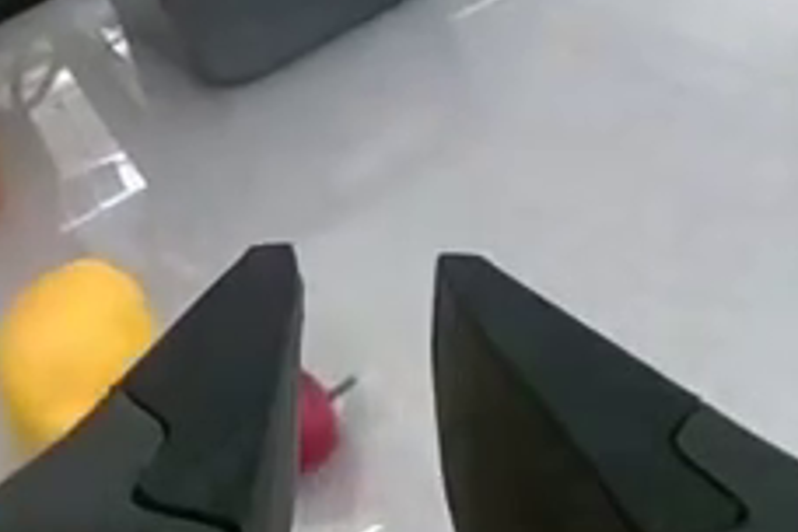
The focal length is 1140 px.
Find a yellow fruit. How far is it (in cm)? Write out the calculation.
Position in the image: (71, 337)
Opposite edges: (5, 402), (129, 278)
Size in the image = sqrt((129 - 5)**2 + (402 - 278)**2) = 175 px
Actual size ~ 5.0 cm
Depth = focal length * actual size / size in the image = 1140 * 5.0 / 175 = 32.6 cm
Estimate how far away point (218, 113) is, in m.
0.504
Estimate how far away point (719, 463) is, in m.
0.066
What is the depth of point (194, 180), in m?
0.459
